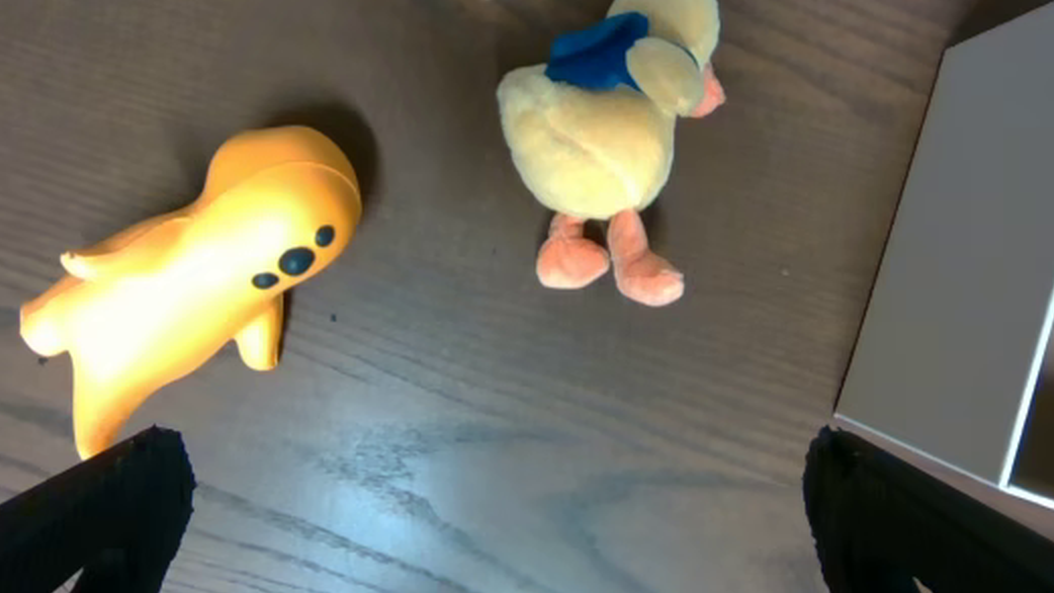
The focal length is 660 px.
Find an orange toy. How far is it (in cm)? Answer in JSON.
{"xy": [172, 290], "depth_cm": 24.3}
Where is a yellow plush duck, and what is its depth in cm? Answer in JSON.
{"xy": [591, 108], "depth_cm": 25.1}
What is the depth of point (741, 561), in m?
0.307
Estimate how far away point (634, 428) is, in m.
0.308
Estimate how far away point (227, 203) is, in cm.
24.5
